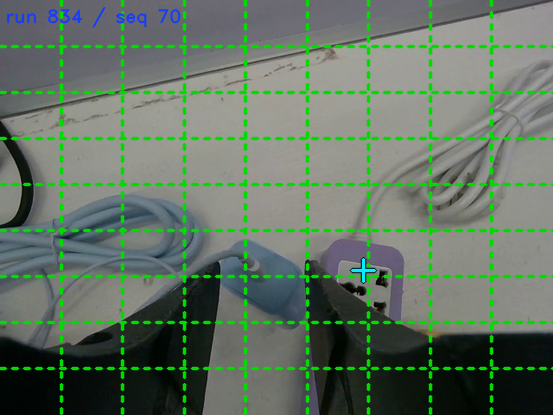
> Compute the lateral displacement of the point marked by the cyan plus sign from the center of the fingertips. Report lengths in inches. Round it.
2 inches to the right
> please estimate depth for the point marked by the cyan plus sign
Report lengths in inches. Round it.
8 inches
